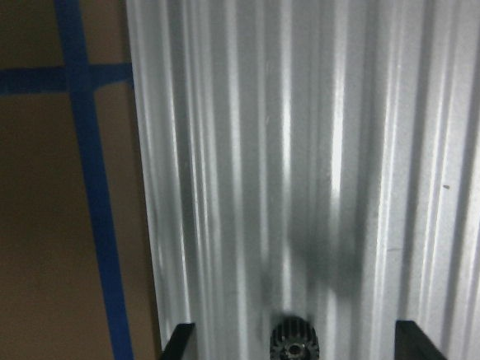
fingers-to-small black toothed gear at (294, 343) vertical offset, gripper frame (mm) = down: 5
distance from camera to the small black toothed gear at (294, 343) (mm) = 164
